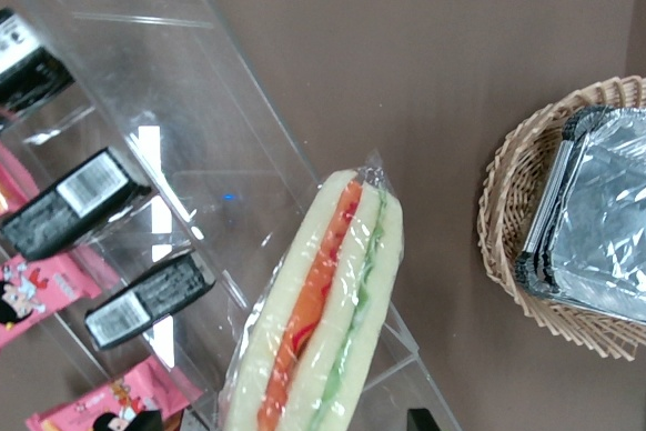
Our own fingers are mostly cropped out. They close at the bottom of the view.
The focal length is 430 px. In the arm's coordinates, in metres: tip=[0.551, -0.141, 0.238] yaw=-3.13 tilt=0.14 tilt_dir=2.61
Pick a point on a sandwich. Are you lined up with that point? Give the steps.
Sandwich: at (315, 322)
Where the gripper would land: (288, 413)
Gap right in the image ≈ 0.013 m
Gap up in the image ≈ 0.024 m
Image right, in the arm's axes = (cos(yaw), sin(yaw)) = (cos(-3.13), sin(-3.13)) = (-1.000, -0.012)
Image up, in the arm's axes = (-sin(yaw), cos(yaw)) = (0.012, -1.000)
Move = gap right * image right + gap up * image up = 0.013 * (-1.000, -0.012) + 0.024 * (0.012, -1.000) = (-0.013, -0.024) m
Target = tip + move = (0.551, -0.141) + (-0.013, -0.024) = (0.538, -0.165) m
Distance to move = sqrt((-0.013)^2 + (-0.024)^2) = 0.027 m
Lined up (within 0.02 m)? 0.027 >= 0.02, so no
